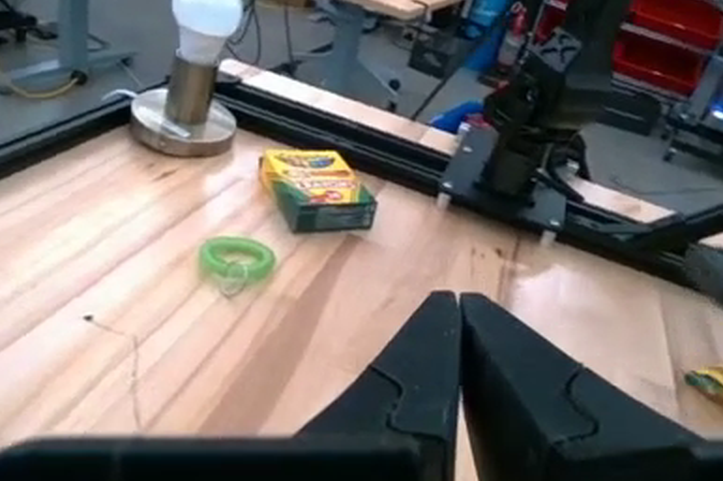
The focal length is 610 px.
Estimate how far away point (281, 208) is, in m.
0.51
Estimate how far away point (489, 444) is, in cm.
8.3
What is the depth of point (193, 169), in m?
0.54
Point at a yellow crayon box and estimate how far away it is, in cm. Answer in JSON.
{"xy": [308, 176], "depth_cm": 52.6}
